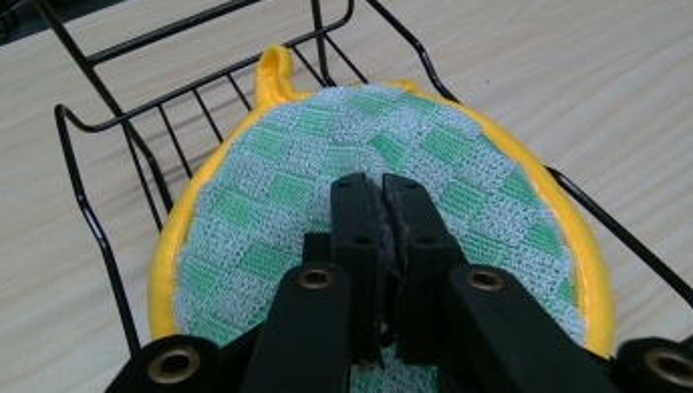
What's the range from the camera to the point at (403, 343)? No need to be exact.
8 cm from the camera.
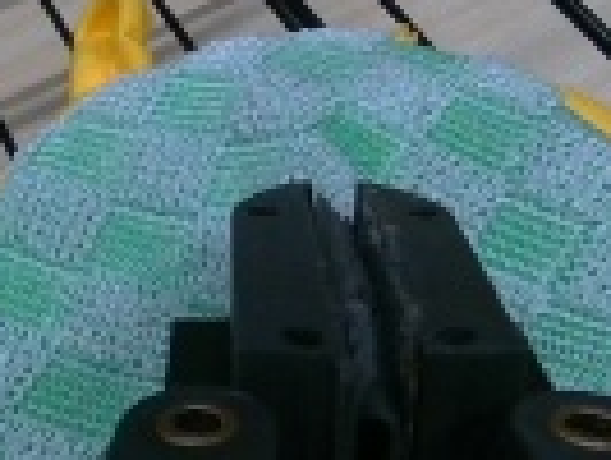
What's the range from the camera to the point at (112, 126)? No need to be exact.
14 cm from the camera.
